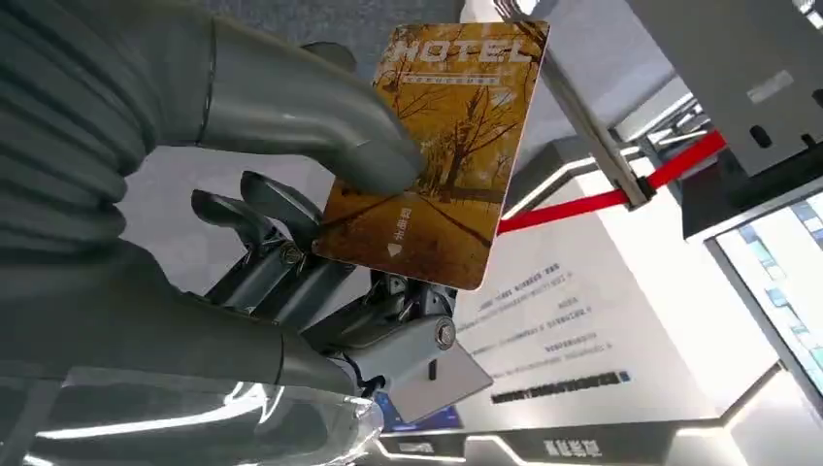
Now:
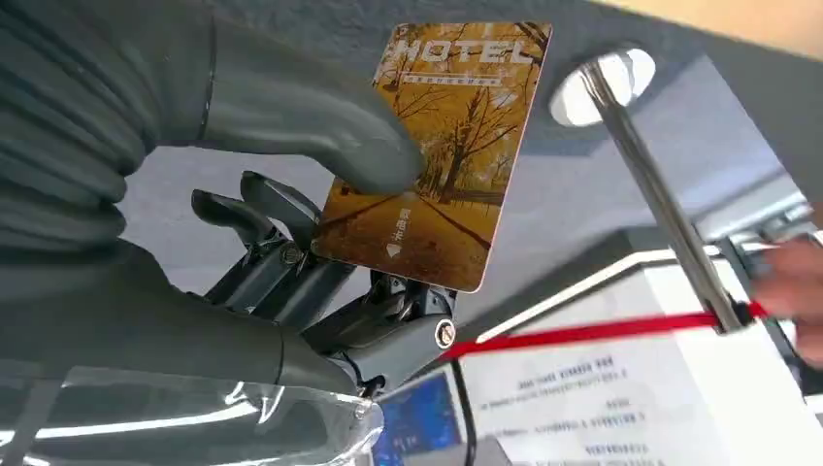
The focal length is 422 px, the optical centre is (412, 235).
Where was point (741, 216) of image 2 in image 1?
[655, 114]
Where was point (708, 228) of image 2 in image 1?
[627, 129]
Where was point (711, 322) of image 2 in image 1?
[622, 200]
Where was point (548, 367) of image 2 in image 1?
[504, 285]
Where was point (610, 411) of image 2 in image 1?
[562, 310]
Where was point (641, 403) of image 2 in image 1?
[586, 297]
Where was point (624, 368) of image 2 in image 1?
[569, 270]
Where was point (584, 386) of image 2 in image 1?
[537, 294]
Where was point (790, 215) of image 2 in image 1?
[696, 108]
